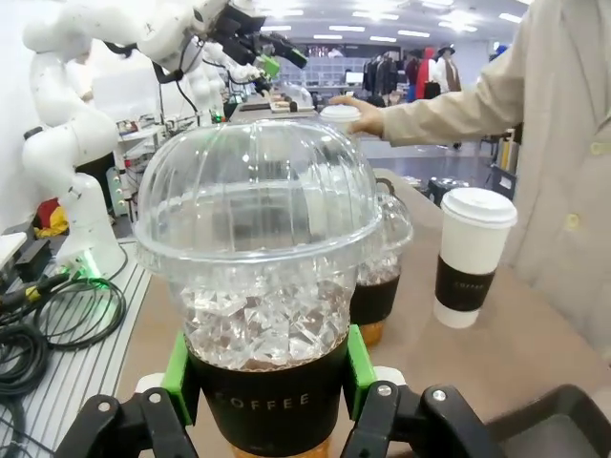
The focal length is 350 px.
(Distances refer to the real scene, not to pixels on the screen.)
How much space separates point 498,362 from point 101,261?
0.867m

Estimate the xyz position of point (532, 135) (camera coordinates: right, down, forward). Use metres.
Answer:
(0.354, -0.156, 0.430)

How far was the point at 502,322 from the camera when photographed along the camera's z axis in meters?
0.364

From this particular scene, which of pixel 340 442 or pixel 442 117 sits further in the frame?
pixel 442 117

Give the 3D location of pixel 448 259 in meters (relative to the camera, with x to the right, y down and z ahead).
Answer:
(0.158, 0.021, 0.346)

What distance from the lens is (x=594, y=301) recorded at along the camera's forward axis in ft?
1.080

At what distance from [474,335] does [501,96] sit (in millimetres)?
402

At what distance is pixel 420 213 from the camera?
0.678 meters

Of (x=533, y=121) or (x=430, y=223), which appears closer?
(x=533, y=121)

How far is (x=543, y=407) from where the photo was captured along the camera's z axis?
0.786 ft

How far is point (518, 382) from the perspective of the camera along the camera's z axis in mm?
281

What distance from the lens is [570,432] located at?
0.206 m

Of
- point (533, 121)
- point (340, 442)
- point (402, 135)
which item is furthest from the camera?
point (402, 135)

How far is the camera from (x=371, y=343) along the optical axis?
37.9 cm

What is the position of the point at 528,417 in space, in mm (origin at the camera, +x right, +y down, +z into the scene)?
(207, 161, 237)

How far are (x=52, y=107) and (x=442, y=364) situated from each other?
37.13 inches

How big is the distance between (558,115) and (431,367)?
376 mm

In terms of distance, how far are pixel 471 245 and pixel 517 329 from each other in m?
0.135

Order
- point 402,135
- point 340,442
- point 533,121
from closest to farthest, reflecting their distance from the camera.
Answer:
point 340,442 → point 533,121 → point 402,135

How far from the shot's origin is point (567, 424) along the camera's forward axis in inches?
8.46

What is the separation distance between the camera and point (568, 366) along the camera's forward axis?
10.71 inches

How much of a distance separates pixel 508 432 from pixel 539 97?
44.3 centimetres
